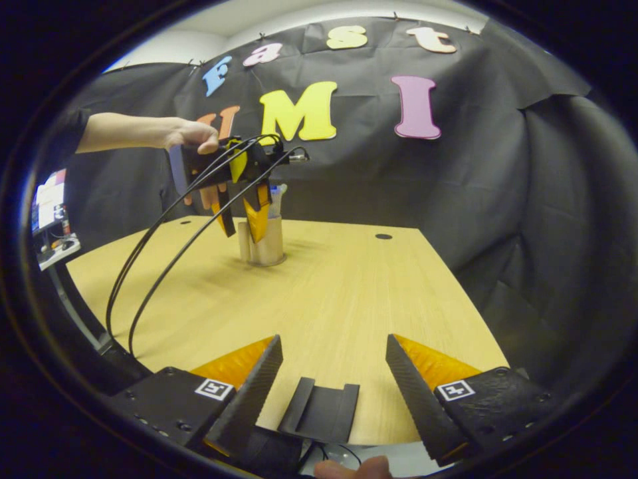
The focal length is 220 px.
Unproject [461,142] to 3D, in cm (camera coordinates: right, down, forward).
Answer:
(48.1, -38.8, 54.1)

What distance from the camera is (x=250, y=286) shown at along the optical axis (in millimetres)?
356

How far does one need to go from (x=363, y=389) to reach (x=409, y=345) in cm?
8.5

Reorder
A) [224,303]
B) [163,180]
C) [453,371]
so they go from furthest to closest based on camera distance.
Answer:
1. [163,180]
2. [224,303]
3. [453,371]

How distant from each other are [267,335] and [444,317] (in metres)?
0.240

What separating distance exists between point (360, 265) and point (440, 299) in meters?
0.188

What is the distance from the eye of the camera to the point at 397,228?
0.723 meters

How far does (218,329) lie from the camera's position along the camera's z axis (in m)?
0.236

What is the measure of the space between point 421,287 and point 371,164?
51.5 centimetres

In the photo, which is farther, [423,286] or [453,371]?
[423,286]

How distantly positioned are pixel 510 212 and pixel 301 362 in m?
0.828

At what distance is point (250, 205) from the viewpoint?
373 millimetres

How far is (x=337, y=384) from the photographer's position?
15.6cm

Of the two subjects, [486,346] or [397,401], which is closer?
[397,401]

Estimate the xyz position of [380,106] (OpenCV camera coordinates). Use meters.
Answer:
(0.201, -0.530, 0.586)

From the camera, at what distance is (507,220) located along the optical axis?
0.542 metres

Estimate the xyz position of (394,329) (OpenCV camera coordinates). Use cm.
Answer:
(9.3, 12.9, 23.5)

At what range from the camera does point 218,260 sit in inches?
18.38

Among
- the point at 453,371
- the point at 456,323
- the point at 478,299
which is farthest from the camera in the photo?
the point at 478,299

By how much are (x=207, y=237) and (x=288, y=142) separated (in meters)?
0.497

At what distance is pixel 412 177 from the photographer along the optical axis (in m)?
0.647

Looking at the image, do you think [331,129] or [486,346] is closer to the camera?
[486,346]

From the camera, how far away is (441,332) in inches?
8.43
